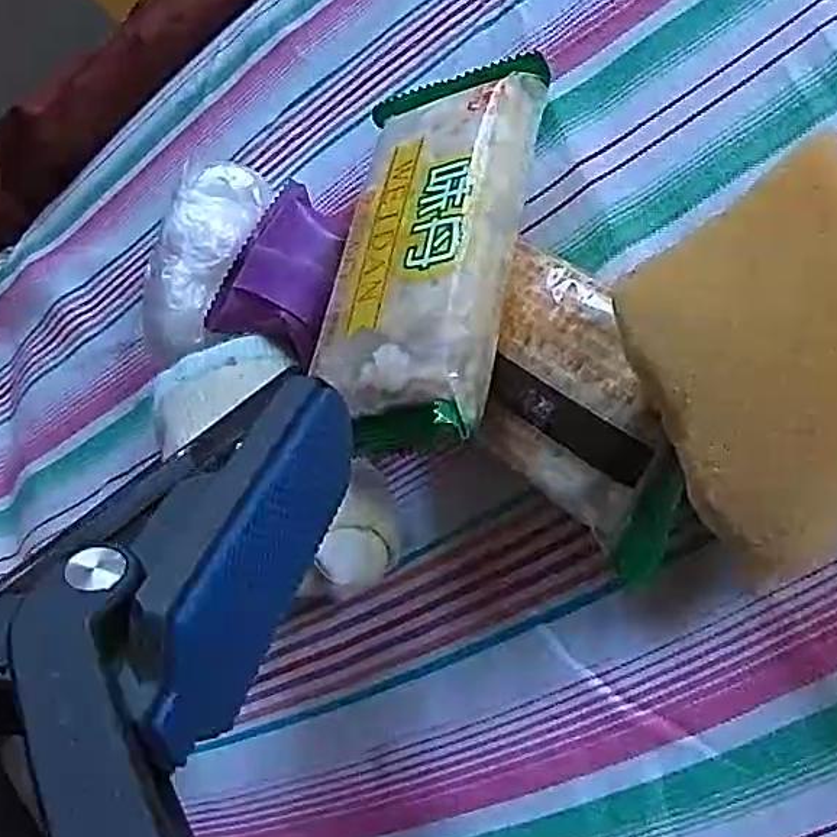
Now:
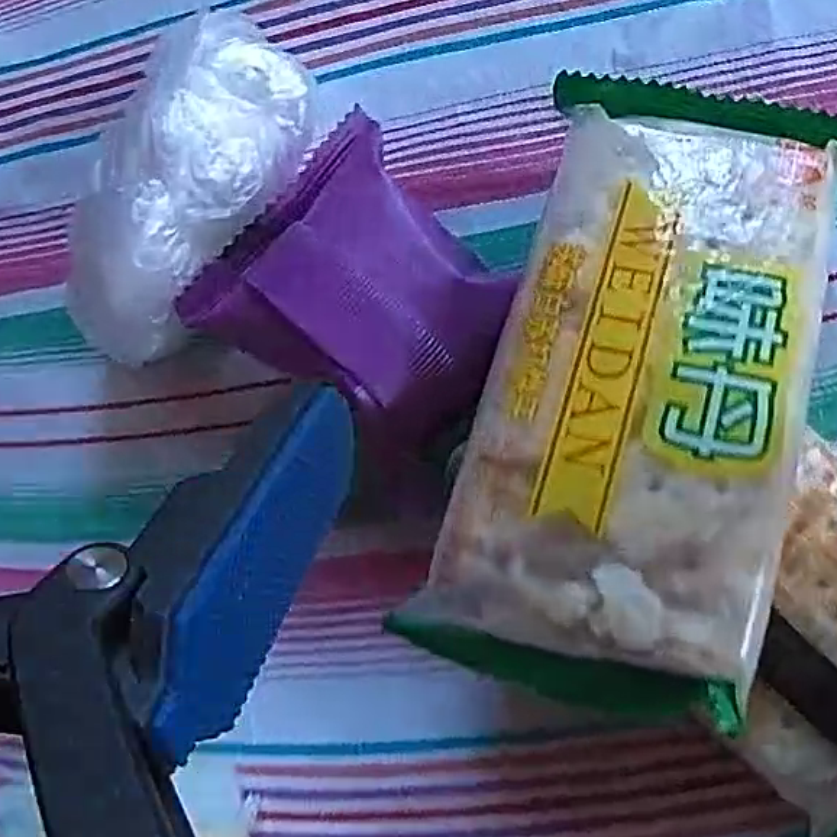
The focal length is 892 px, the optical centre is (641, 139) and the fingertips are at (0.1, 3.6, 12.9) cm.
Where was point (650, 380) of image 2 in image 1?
[400, 240]
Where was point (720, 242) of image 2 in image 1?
[439, 153]
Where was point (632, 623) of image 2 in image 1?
[392, 376]
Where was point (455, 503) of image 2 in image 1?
[315, 347]
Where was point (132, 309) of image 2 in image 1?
[183, 337]
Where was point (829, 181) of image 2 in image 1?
[508, 95]
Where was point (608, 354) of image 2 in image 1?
[381, 236]
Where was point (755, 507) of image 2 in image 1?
[453, 286]
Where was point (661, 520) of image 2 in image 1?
[406, 313]
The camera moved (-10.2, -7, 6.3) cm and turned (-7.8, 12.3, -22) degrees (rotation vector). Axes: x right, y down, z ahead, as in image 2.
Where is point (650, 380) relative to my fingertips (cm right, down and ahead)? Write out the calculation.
In image 1: (400, 240)
Lens distortion: small
Without the rotation = (400, 240) rotated by (7.8, -12.3, 22) degrees = (184, -21)
Disparity in x = 184 - 650 = -466 px
Pixels from centre = 184 - 641 = -457 px
Depth = (focal length * move right - pixels from centre * move ahead) / disparity = (892 * (-10.2) - (-457) * 6.3) / (-466) = (-9098.4 - (-2879.1)) / (-466) = -6219.3 / (-466) = 13.3 cm
Right of the camera = (x - centre x) * depth / focal length = (650 - 641) * 13.3 / 892 = 0.1 cm
Down from the camera = (y - centre y) * depth / focal length = (380 - 139) * 13.3 / 892 = 3.6 cm
Offset = (right, down, depth) - fingertips = (0.1, 3.6, 13.3) - (0.1, 3.6, 12.9) = (0.0, 0.0, 0.4) cm
Would the fingertips close on that exact spot? yes
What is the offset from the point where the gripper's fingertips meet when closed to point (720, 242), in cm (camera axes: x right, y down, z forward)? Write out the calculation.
In image 1: (439, 153)
Lens distortion: small
Without the rotation = (439, 153) rotated by (7.8, -12.3, 22) degrees = (259, -93)
Disparity in x = 259 - 720 = -461 px
Pixels from centre = 259 - 641 = -382 px
Depth = (focal length * move right - pixels from centre * move ahead) / disparity = (892 * (-10.2) - (-382) * 6.3) / (-461) = (-9098.4 - (-2406.6)) / (-461) = -6691.8 / (-461) = 14.5 cm
Right of the camera = (x - centre x) * depth / focal length = (720 - 641) * 14.5 / 892 = 1.3 cm
Down from the camera = (y - centre y) * depth / focal length = (242 - 139) * 14.5 / 892 = 1.7 cm
Offset = (right, down, depth) - fingertips = (1.3, 1.7, 14.5) - (0.1, 3.6, 12.9) = (1.2, -1.9, 1.6) cm
Would the fingertips close on that exact spot? no
